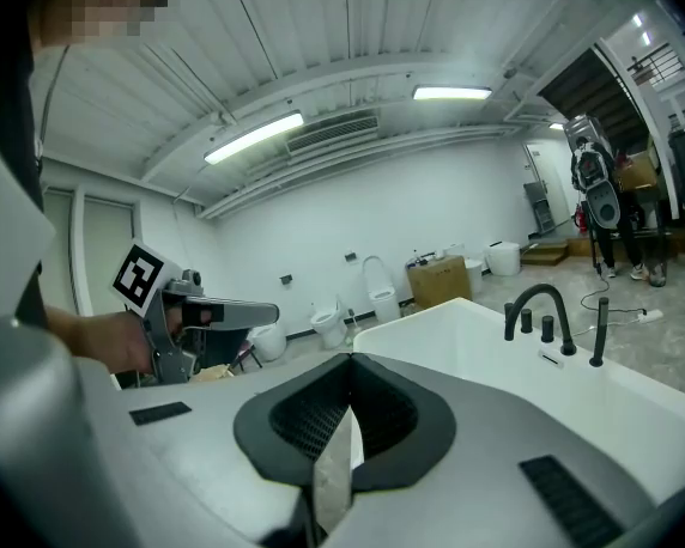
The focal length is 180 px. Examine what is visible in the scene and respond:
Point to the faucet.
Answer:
(562, 316)

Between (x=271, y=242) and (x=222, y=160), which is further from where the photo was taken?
(x=271, y=242)

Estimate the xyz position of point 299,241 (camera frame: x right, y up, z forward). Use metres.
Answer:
(-0.733, 0.564, 3.048)

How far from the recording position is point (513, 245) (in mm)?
2232

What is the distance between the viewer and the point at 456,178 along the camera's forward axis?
8.978ft

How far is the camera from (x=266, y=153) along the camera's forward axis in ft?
7.696

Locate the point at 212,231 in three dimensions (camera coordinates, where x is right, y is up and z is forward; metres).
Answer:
(-2.495, 0.792, 3.023)

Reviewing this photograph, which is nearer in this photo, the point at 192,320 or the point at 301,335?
the point at 192,320

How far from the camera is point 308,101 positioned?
1610 mm

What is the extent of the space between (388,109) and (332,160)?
115.8 cm

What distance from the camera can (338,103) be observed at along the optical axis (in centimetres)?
175.8

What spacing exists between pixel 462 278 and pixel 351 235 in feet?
5.944

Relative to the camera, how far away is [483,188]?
2.695 m

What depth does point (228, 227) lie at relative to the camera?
314.2 centimetres

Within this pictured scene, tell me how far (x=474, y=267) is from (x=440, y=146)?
2.383 meters

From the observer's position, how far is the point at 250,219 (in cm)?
309.8

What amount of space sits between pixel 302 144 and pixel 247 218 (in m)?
1.729

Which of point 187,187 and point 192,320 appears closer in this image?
point 192,320
